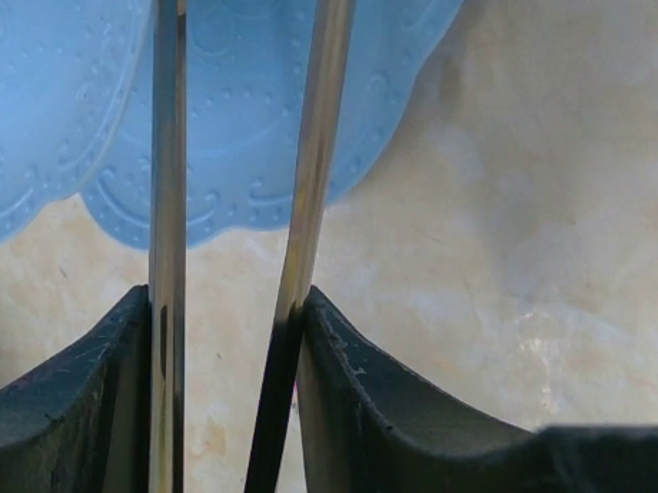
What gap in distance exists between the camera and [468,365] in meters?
0.234

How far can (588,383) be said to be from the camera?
216 millimetres

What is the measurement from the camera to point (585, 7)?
0.187 meters

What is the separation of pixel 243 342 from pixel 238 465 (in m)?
0.068

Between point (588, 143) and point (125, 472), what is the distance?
0.164 metres

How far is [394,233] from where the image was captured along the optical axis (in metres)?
0.234

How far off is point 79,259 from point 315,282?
5.83 inches

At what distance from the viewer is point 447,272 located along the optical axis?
228mm

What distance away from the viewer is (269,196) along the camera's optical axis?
0.770 feet

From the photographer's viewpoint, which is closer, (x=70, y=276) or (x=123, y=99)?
(x=123, y=99)

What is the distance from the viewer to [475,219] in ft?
0.717

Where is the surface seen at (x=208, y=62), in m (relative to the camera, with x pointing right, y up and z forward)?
(-0.050, 0.076, 0.246)

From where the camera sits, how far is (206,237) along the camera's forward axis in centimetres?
24.8

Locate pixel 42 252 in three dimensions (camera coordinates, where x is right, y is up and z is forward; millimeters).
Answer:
(-166, -4, 340)

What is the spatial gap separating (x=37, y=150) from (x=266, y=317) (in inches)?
5.41

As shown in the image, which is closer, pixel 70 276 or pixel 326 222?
pixel 326 222

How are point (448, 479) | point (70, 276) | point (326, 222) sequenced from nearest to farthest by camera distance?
point (448, 479)
point (326, 222)
point (70, 276)

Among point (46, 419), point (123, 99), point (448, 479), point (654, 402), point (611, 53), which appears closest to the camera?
point (448, 479)

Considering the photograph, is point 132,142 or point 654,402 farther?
point 132,142

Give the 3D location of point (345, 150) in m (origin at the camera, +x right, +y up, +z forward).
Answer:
(0.005, 0.033, 0.213)

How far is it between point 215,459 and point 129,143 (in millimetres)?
163

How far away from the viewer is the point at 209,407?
12.05 inches

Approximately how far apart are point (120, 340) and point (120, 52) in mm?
69
